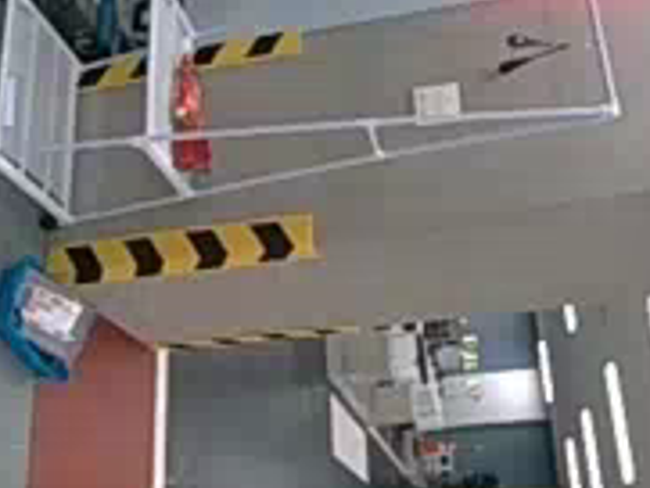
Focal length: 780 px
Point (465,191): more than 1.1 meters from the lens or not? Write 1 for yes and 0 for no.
1
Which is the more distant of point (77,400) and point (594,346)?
Point (594,346).
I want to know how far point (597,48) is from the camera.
1.95 meters.
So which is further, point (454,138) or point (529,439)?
Point (529,439).
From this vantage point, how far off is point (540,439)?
14.09 meters.
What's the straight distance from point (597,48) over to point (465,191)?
0.46 meters.
